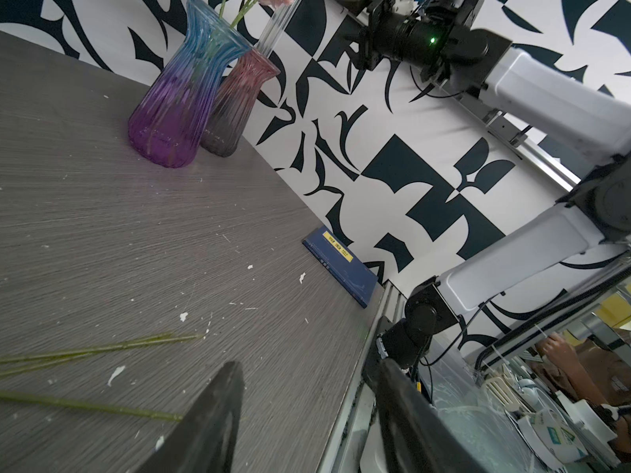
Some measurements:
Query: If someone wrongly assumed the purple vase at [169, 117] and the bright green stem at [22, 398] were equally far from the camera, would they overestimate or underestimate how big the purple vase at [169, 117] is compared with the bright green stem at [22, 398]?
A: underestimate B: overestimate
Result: A
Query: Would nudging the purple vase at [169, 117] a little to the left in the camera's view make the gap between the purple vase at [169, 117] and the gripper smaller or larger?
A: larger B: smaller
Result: A
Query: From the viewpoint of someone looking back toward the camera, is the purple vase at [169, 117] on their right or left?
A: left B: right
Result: B
